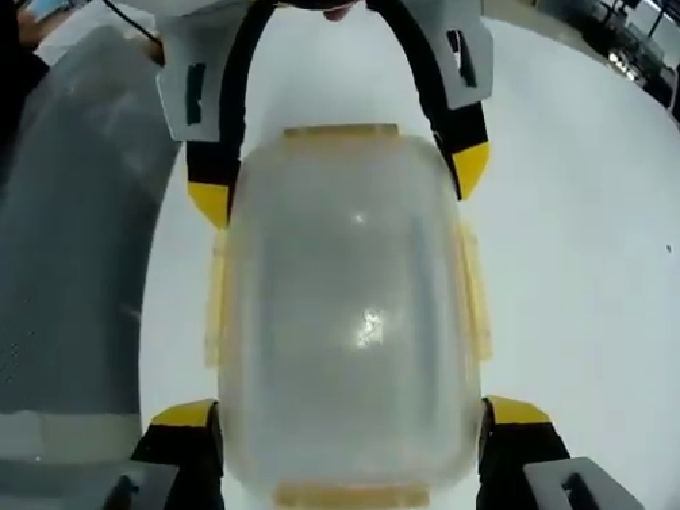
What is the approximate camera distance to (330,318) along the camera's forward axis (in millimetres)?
109

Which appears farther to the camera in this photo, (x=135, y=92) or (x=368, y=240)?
(x=135, y=92)

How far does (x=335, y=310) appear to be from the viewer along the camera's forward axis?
0.110 m

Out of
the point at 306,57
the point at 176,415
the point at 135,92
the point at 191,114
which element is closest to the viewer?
the point at 176,415

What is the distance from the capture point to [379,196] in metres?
0.127

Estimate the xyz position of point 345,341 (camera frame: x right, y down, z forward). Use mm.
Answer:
(2, 33, 106)

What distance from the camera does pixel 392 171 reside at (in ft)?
0.434

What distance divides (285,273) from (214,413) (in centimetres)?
6.3

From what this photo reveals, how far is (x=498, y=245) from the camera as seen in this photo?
0.633 feet

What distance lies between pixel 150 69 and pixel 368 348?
36.3 centimetres

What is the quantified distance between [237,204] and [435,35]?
0.381 ft

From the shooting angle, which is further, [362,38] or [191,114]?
[362,38]

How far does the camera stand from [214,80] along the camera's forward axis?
9.6 centimetres

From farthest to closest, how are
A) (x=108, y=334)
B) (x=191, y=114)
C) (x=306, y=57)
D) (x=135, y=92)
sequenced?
1. (x=306, y=57)
2. (x=135, y=92)
3. (x=108, y=334)
4. (x=191, y=114)

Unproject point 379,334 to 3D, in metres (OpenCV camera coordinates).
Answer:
(0.015, 0.031, 0.106)

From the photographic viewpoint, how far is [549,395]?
0.491ft

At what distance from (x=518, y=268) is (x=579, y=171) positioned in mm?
164

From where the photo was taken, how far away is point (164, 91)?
9.4 centimetres

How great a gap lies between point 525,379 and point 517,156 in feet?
0.650

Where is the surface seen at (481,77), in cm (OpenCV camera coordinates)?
(5.8, -7.4, 9.1)

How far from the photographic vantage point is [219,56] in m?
0.089

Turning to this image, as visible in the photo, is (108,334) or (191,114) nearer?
(191,114)

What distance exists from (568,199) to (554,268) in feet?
0.269
